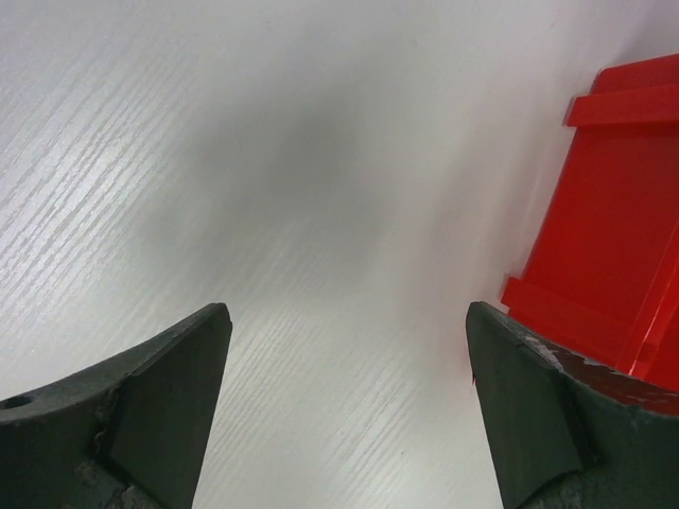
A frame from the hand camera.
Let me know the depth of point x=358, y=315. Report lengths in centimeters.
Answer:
Approx. 20.4 centimeters
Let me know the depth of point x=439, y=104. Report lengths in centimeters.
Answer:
Approx. 19.5 centimeters
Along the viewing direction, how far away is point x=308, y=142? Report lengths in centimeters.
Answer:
Approx. 18.2 centimeters
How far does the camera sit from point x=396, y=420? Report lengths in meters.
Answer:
Approx. 0.221 meters
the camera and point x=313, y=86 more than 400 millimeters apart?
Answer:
No
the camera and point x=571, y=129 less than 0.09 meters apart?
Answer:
No
